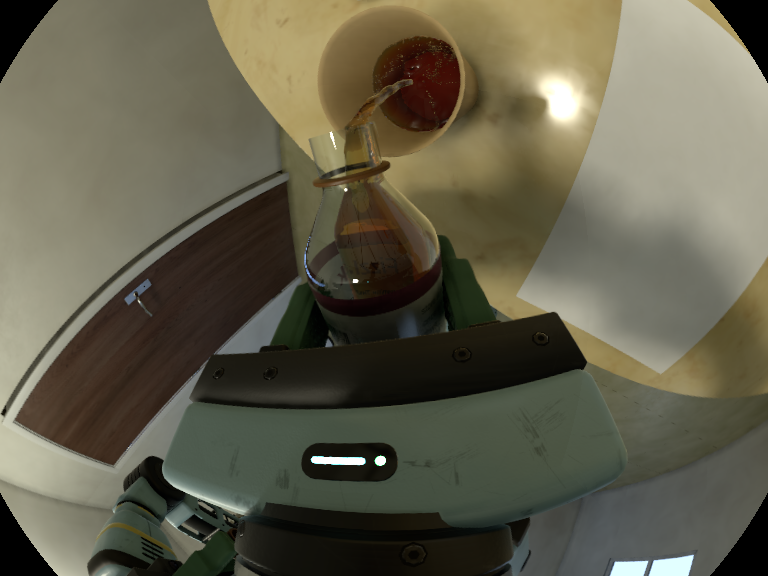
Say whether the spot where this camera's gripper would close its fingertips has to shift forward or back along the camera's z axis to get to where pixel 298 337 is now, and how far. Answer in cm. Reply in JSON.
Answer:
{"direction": "back", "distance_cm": 5.7}

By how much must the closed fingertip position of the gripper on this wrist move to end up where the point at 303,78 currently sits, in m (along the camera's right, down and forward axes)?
(-0.076, -0.183, 0.034)

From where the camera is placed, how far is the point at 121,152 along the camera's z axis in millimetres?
512

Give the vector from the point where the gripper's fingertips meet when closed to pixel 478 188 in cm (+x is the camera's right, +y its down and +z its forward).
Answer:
(7.3, -6.0, 3.1)

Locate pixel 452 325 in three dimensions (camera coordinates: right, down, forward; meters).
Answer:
(0.024, 0.013, 0.090)

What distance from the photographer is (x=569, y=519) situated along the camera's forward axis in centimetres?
178.3

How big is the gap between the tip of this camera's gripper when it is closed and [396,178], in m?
0.101

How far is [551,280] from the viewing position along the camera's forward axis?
0.631ft

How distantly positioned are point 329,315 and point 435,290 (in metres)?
0.043

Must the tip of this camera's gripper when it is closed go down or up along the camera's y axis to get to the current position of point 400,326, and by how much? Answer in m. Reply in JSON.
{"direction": "down", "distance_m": 0.031}

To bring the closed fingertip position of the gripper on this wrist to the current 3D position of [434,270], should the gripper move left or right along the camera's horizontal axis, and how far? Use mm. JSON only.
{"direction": "right", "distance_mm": 19}

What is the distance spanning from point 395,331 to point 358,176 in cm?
5.6

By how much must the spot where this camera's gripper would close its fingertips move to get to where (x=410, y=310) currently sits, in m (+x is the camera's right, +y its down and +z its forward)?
(0.010, 0.025, -0.058)

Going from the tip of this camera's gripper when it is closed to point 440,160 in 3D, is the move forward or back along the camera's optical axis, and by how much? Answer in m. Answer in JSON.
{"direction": "forward", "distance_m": 0.032}

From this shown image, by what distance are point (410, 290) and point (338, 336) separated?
3.9 cm

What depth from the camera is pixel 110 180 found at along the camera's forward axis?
0.521 metres

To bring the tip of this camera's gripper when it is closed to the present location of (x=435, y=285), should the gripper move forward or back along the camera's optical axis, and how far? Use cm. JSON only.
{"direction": "back", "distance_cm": 5.2}

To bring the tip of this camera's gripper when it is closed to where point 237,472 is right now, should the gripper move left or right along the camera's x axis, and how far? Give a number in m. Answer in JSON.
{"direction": "left", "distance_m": 0.031}

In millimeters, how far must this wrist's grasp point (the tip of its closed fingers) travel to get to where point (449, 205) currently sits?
92

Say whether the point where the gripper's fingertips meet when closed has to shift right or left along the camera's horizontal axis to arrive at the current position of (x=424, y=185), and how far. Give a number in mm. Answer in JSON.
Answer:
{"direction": "right", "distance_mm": 34}
